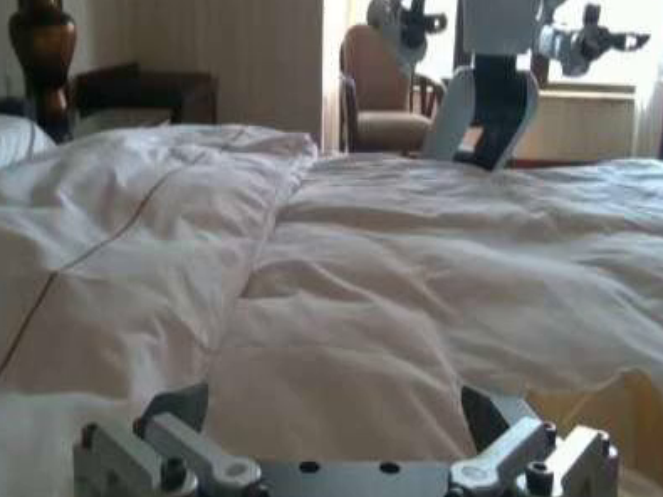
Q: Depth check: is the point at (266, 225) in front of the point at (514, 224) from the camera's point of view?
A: yes
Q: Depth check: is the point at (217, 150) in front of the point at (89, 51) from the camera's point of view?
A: yes
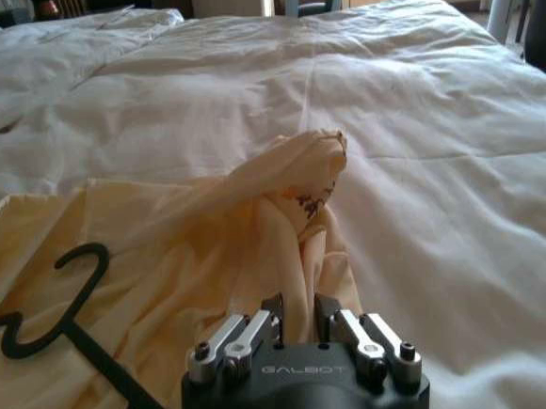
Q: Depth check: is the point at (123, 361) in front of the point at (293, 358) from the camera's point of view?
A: no
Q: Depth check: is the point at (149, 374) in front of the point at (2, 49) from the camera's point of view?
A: yes
